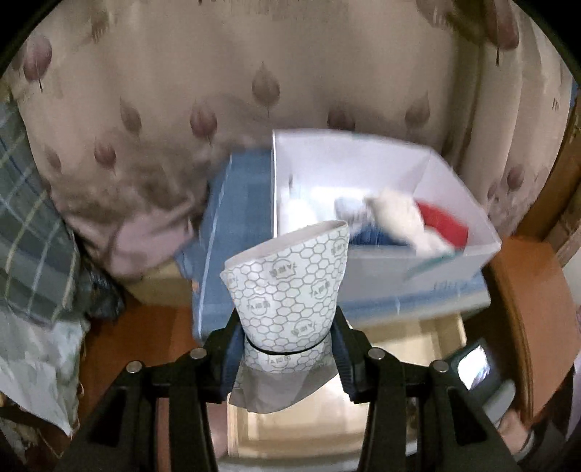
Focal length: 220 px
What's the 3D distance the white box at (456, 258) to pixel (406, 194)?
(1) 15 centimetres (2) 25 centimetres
2
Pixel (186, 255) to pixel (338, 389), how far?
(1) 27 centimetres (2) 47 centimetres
2
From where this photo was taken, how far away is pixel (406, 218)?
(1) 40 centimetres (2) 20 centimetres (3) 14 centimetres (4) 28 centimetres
4
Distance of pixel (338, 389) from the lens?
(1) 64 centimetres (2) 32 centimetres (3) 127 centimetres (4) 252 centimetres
2
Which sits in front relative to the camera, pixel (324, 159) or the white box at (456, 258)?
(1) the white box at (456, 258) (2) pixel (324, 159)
1
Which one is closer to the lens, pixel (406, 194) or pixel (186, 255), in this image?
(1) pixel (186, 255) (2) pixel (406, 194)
2
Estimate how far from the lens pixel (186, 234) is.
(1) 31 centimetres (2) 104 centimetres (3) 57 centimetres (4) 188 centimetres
3
